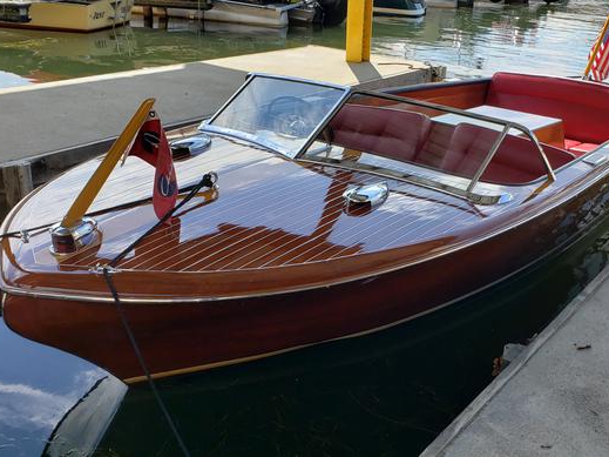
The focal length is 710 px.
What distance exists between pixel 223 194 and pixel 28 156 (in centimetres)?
232

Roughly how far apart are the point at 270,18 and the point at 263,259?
17.3m

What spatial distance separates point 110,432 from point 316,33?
727 inches

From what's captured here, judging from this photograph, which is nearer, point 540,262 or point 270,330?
point 270,330

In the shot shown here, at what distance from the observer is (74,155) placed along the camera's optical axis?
19.0 ft

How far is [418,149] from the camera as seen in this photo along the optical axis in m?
4.47

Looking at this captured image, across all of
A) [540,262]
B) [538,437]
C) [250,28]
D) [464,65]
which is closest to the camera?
[538,437]

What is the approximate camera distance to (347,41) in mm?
10419

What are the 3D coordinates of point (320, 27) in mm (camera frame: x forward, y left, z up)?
(21371, -504, 6052)

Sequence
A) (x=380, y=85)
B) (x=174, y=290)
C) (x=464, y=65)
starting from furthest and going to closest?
(x=464, y=65), (x=380, y=85), (x=174, y=290)

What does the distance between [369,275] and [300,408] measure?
84 centimetres

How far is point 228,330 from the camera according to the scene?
334 cm

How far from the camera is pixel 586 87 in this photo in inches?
275

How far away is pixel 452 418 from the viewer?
3.66 meters

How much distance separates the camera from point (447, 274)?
3.81 m

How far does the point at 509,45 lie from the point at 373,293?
1678cm

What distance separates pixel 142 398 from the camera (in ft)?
12.3

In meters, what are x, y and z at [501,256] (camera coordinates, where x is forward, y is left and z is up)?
(4.12, -1.17, -0.17)

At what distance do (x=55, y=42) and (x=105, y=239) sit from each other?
13723 mm

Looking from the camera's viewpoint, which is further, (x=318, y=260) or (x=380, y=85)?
(x=380, y=85)

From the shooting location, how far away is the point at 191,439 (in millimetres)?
3509

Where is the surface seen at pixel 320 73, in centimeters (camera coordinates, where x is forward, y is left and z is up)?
(952, -22, 208)
